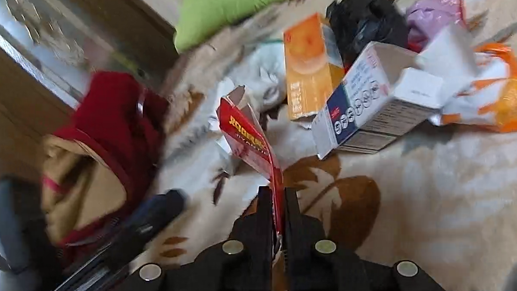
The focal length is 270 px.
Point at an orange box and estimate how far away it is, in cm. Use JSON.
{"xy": [309, 63], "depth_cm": 22.8}
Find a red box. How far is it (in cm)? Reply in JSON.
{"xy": [249, 136], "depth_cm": 12.9}
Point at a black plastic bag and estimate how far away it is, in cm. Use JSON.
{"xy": [362, 22], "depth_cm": 17.1}
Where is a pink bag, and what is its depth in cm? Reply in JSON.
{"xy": [435, 14], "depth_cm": 16.8}
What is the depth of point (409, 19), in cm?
18.2
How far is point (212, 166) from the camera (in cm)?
30.8
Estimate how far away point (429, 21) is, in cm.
17.1
